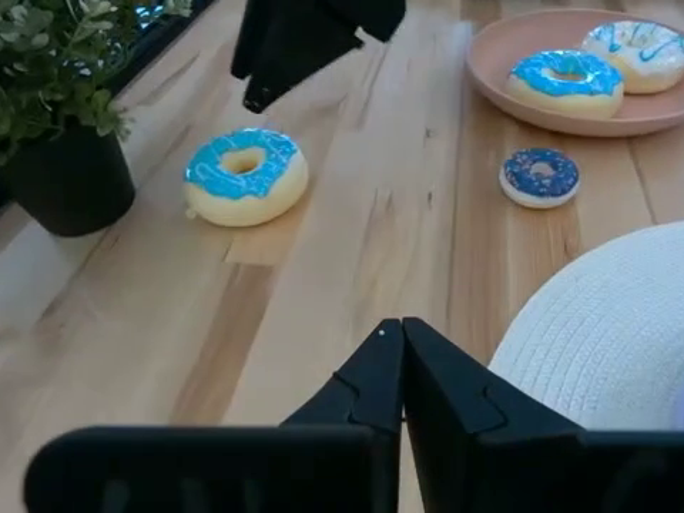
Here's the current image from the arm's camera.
How far apart are point (x=250, y=63) and point (x=133, y=56) in real space, point to point? A rough figure will do.
=> 8 in
hey which is further back, point (x=49, y=40) or point (x=634, y=207)
=> point (x=634, y=207)
nearer the camera? point (x=250, y=63) or point (x=257, y=298)
=> point (x=257, y=298)
Depth-wise, point (x=133, y=56) or point (x=676, y=56): which comes first?
=> point (x=676, y=56)
